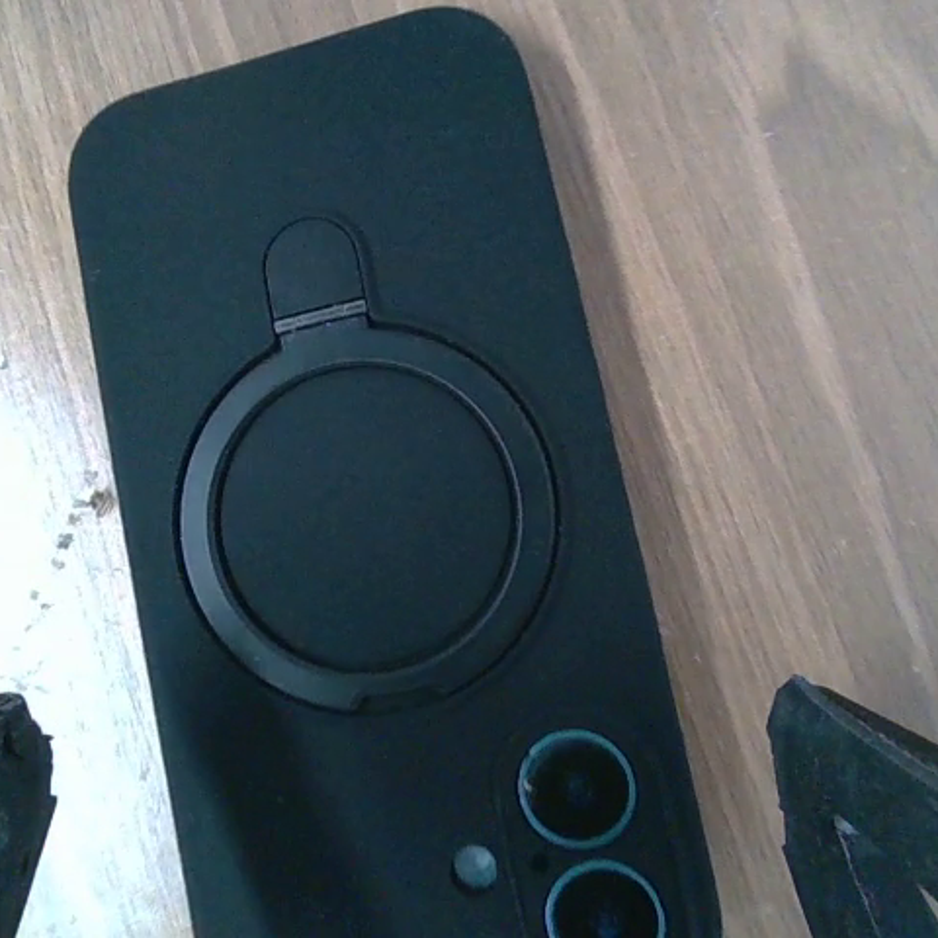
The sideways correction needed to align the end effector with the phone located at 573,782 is 2 cm right.
